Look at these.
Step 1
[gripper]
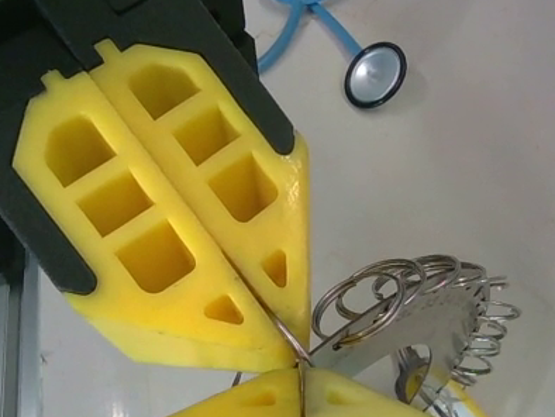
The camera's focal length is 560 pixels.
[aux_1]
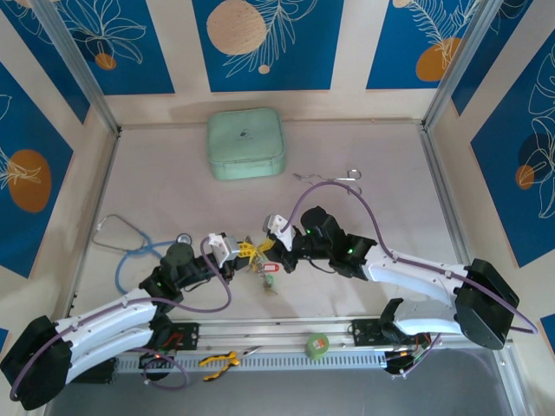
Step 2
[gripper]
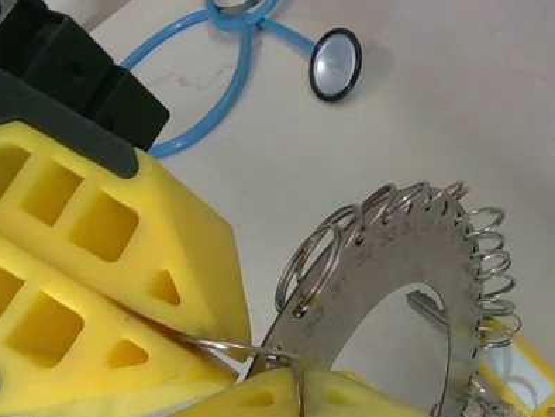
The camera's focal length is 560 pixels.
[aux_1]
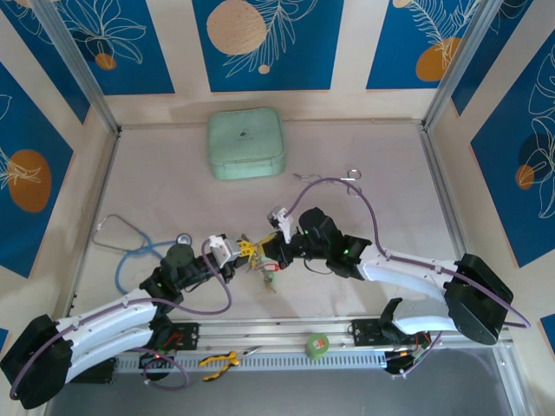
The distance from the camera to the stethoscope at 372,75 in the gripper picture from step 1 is 35.5 cm.
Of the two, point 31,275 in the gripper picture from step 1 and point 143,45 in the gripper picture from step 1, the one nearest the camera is point 143,45 in the gripper picture from step 1.
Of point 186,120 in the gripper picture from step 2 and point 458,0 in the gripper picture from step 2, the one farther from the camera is point 186,120 in the gripper picture from step 2.
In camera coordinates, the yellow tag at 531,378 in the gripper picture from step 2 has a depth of 21.5 cm.
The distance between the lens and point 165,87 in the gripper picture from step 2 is 44.2 cm.
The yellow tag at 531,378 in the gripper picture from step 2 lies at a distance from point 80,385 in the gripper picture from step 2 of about 18.6 cm.
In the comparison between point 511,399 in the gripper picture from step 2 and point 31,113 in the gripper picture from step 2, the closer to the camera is point 31,113 in the gripper picture from step 2.
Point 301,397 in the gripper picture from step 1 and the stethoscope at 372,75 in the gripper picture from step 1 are 30.4 cm apart.
